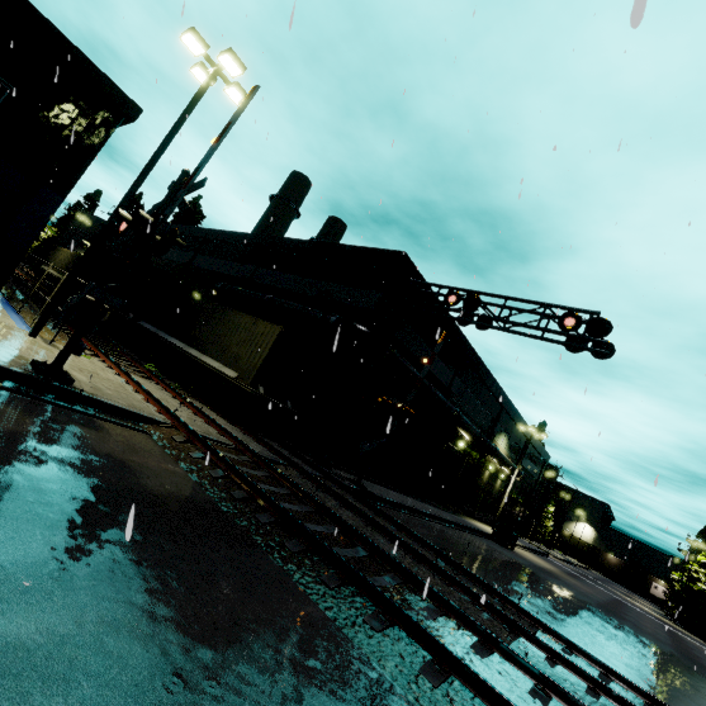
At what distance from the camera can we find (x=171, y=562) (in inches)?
174

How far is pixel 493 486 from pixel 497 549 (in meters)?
16.5

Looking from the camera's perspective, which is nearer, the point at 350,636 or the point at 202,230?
the point at 350,636

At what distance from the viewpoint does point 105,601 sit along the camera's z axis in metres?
3.33

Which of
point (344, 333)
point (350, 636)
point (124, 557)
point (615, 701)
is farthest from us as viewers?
point (344, 333)

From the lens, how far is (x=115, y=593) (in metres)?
3.48

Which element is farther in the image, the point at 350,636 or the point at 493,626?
the point at 493,626

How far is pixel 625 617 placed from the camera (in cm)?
2670

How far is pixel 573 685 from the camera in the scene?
24.9ft

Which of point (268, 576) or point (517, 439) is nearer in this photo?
point (268, 576)

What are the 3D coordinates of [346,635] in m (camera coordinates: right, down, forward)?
(-0.09, 3.38, 5.01)

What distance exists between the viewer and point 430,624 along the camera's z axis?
21.1 feet

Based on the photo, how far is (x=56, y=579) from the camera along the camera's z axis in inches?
128

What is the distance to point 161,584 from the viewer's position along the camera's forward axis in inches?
156

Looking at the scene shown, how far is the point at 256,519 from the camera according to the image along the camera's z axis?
6.79 m

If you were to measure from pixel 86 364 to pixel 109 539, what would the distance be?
870cm

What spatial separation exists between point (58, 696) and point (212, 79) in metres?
14.7

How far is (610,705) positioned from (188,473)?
8416 mm

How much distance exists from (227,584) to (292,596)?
0.98 m

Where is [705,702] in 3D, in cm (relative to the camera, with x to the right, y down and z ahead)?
(1071, 1063, 1334)

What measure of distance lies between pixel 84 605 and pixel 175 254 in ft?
119

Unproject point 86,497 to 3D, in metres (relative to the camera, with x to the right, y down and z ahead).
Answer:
(-3.17, 1.71, 4.75)

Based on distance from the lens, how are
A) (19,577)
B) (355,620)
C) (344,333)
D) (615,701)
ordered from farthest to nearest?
(344,333) > (615,701) > (355,620) > (19,577)
